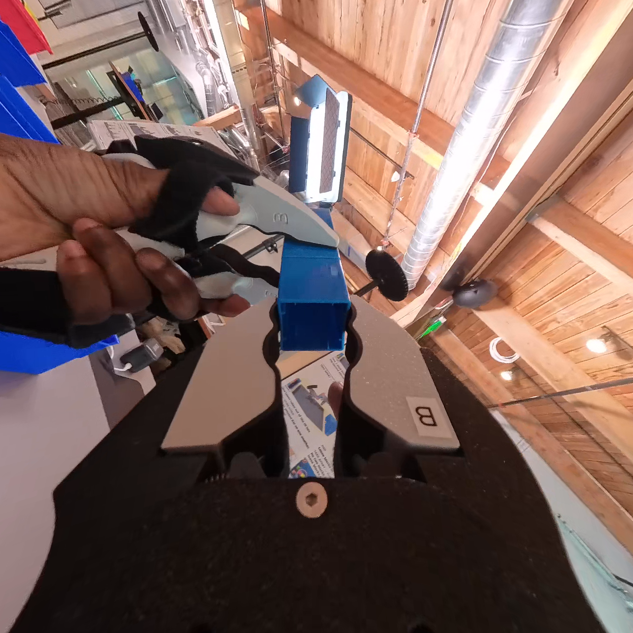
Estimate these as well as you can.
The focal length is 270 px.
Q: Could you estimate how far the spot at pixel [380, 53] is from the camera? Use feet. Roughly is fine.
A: roughly 9 ft
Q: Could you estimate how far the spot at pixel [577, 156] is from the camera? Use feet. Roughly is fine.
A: roughly 5 ft
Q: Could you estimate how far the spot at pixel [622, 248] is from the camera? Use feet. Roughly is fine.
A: roughly 6 ft
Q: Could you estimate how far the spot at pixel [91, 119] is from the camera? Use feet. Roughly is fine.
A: roughly 13 ft
